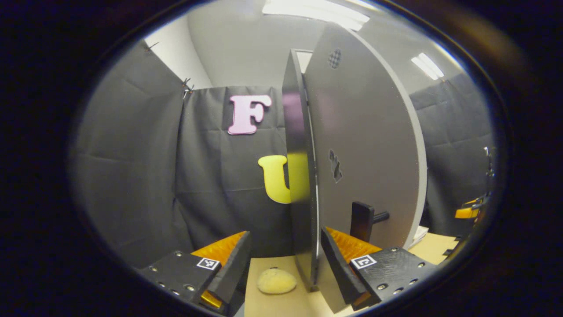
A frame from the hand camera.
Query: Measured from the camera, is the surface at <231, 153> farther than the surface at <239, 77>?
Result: No
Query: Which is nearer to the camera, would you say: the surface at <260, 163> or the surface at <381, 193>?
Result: The surface at <381, 193>
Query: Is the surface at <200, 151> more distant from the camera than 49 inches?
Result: No
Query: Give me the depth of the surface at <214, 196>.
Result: Approx. 27.1 inches
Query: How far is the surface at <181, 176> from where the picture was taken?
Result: Approx. 25.2 inches
